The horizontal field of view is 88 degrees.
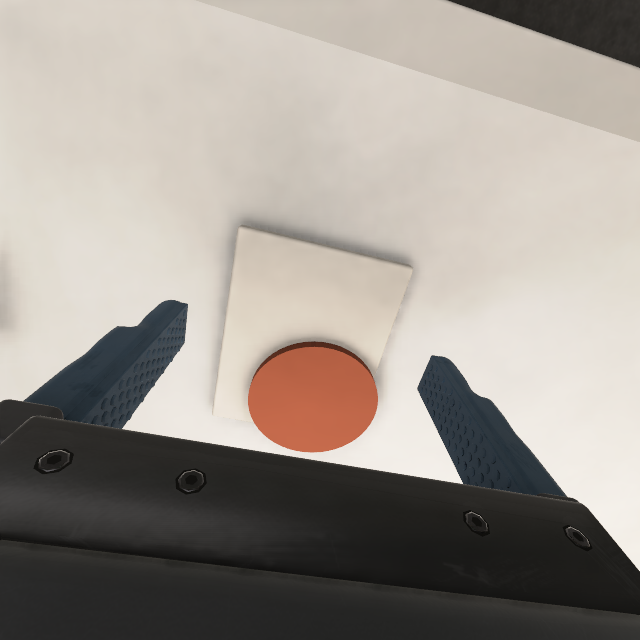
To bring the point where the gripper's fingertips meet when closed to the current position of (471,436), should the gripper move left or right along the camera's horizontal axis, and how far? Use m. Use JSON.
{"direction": "right", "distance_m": 0.056}

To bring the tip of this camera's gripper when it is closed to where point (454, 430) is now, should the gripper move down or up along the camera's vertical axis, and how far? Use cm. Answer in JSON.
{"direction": "down", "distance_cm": 2.8}

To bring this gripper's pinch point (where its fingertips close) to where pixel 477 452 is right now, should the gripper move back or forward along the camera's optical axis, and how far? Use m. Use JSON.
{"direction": "back", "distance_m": 0.043}

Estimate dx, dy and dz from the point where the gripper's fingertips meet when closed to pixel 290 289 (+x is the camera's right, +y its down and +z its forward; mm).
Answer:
(-13, -31, 39)

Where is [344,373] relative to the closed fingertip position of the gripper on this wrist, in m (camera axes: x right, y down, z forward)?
(0.020, 0.020, 0.054)

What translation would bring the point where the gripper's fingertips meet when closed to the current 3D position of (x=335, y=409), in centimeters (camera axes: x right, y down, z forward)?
(1.4, 4.5, 6.6)

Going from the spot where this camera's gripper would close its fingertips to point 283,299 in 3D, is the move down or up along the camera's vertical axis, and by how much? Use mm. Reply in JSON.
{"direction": "up", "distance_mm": 25}

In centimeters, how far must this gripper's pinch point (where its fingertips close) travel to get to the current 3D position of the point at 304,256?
5.7

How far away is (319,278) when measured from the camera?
0.188 meters

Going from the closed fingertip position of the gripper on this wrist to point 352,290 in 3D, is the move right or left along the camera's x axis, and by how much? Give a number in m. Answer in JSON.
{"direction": "right", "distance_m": 0.023}

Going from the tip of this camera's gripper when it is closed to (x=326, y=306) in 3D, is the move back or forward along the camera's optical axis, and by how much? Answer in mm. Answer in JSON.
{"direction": "forward", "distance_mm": 43}

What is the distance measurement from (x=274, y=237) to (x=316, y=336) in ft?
0.209

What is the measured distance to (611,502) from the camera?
28.3cm

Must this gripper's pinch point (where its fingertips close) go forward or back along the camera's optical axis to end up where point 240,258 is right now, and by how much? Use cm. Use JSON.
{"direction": "forward", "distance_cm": 3.1}

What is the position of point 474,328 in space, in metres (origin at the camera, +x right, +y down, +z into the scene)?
(0.099, 0.005, 0.212)

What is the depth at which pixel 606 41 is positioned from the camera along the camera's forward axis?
75.3 centimetres

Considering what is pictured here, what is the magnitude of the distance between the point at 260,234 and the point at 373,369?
108mm

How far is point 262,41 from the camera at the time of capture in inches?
5.94

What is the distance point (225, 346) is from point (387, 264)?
0.109 m

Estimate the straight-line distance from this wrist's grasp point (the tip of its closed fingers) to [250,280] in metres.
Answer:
0.061
